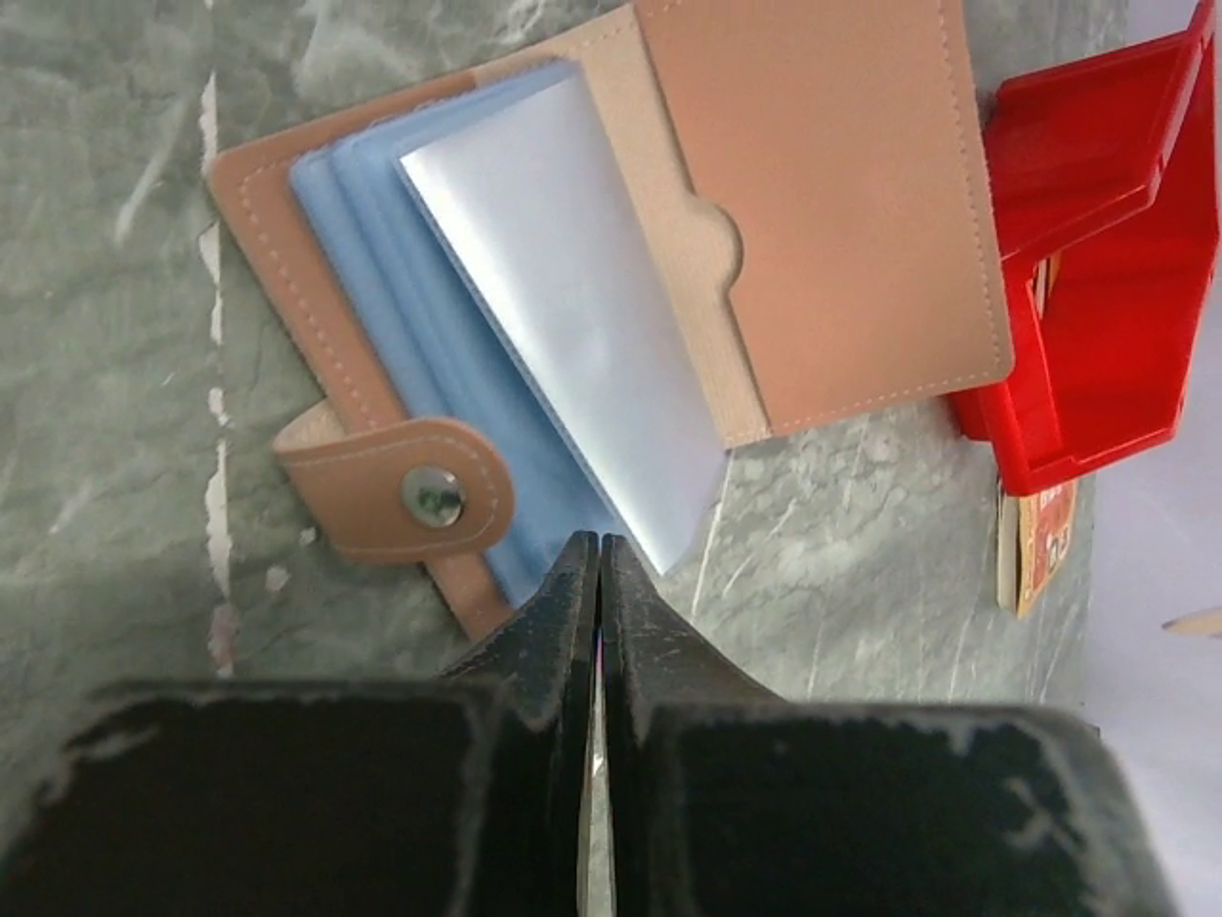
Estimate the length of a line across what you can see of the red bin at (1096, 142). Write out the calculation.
Physical size ≈ 18.1 cm
Edge pixels: (1063, 483), (1119, 51)
Apparent size = √((1119 - 1063)² + (483 - 51)²) = 436 px
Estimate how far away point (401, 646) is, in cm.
14.8
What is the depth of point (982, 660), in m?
0.390
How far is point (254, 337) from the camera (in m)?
0.125
